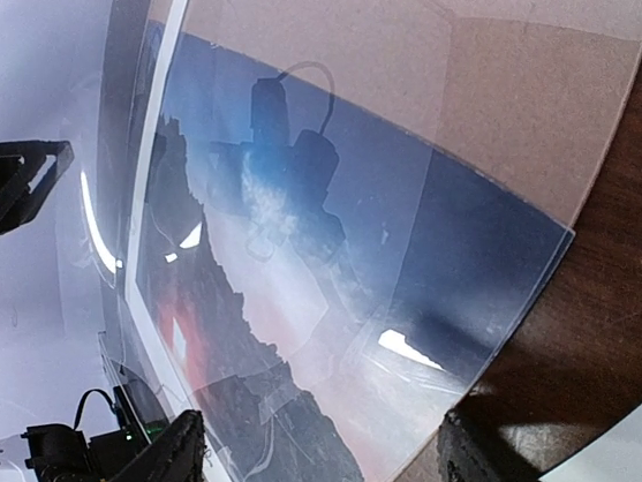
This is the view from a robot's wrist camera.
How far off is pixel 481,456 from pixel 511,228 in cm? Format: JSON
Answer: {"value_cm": 4.9}
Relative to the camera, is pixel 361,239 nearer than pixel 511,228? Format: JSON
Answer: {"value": false}
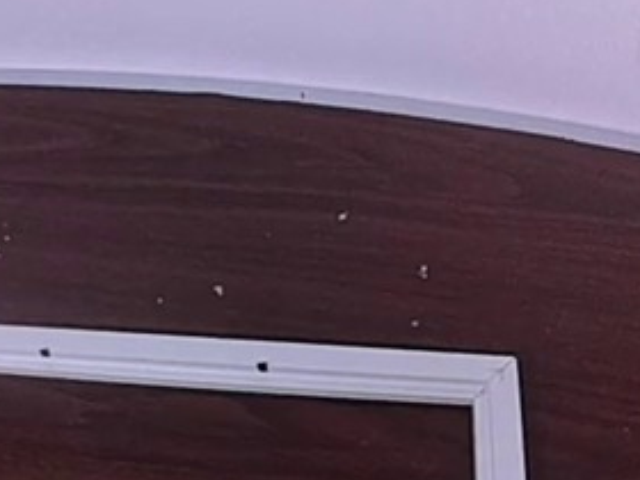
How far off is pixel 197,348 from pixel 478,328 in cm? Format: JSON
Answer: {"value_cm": 14.8}
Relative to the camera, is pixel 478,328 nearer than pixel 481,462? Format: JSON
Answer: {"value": false}
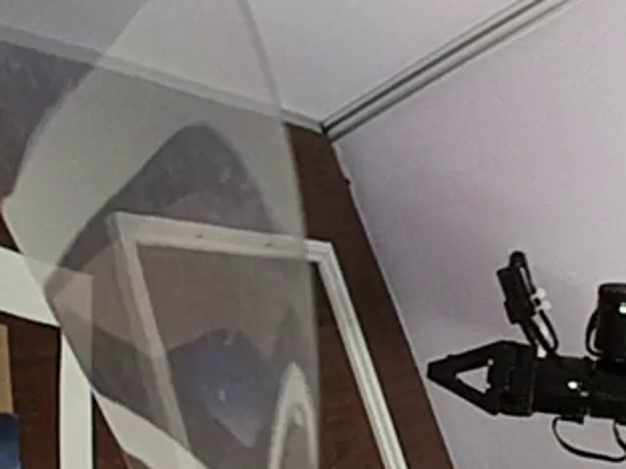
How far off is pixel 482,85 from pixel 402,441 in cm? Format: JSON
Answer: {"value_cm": 51.1}
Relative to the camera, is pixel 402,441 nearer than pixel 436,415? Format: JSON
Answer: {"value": true}
